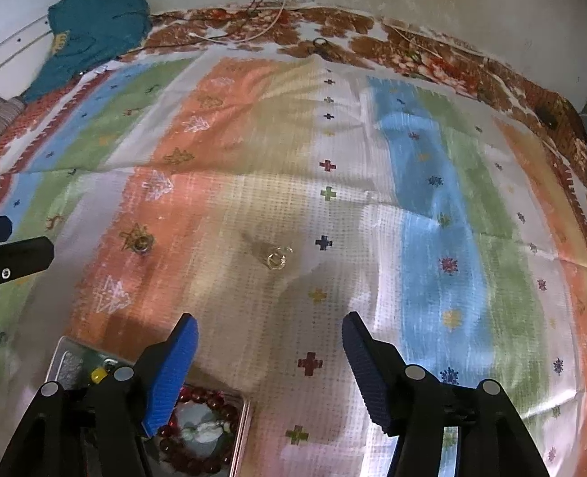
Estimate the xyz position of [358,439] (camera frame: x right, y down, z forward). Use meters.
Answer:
(0.051, 0.147, 0.161)

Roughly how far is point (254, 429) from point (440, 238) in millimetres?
263

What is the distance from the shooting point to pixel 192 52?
0.527 meters

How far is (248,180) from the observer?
0.292 metres

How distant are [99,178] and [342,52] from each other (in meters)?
0.605

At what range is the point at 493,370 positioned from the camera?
0.672 ft

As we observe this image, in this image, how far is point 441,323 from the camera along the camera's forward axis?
230mm

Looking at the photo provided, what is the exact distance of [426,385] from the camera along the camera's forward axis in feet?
0.227

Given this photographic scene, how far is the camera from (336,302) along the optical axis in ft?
0.760

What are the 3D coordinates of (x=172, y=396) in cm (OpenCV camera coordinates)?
(-4.1, 5.4, 7.7)

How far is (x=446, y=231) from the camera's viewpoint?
285mm

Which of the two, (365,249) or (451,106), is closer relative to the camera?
(365,249)

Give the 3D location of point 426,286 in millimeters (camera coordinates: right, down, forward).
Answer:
(132, 46, 249)

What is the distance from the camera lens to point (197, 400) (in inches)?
6.77

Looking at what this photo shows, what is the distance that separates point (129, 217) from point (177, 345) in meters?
0.233

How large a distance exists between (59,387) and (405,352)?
241 millimetres

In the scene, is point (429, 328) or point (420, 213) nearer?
point (429, 328)

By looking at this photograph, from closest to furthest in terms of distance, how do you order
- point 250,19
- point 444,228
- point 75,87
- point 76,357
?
1. point 76,357
2. point 444,228
3. point 75,87
4. point 250,19

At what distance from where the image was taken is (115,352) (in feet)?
0.630

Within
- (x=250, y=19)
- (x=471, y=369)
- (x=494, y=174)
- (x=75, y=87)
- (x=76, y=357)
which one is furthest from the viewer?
(x=250, y=19)

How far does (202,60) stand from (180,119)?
0.249 m

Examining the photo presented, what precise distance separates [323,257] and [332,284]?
3.0cm

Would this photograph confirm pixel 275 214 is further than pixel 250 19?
No
